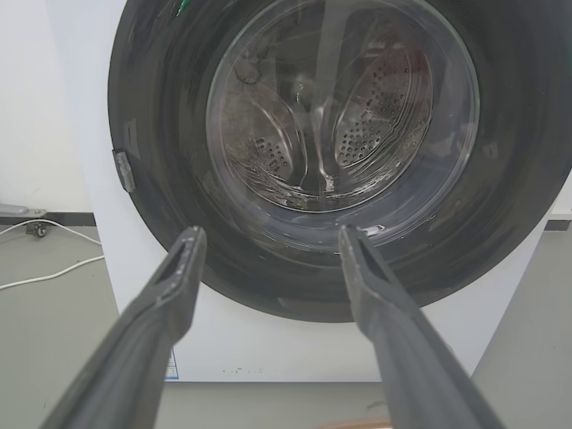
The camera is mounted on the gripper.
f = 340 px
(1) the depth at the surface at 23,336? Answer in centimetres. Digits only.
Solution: 73.0
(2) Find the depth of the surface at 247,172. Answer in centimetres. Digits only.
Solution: 45.8
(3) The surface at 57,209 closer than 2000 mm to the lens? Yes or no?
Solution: Yes.
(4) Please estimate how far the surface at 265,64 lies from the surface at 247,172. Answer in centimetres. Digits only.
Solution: 13.8
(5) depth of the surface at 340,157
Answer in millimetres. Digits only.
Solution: 470
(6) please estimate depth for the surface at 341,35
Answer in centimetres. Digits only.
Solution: 37.1
